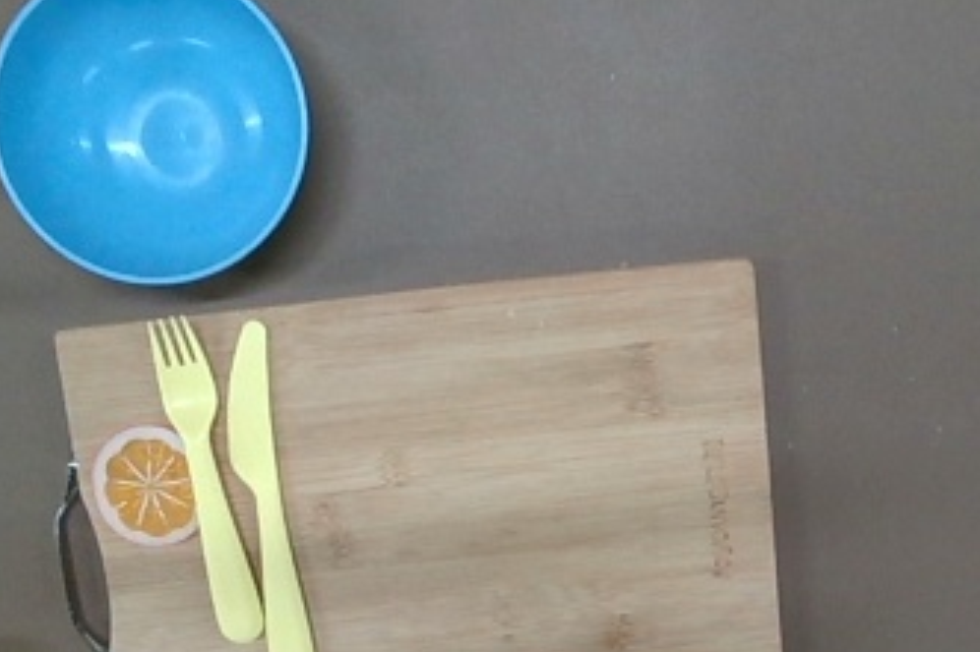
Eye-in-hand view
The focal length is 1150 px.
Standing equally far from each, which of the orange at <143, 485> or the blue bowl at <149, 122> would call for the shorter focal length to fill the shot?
the blue bowl

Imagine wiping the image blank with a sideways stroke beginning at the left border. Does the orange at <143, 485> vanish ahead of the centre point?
yes

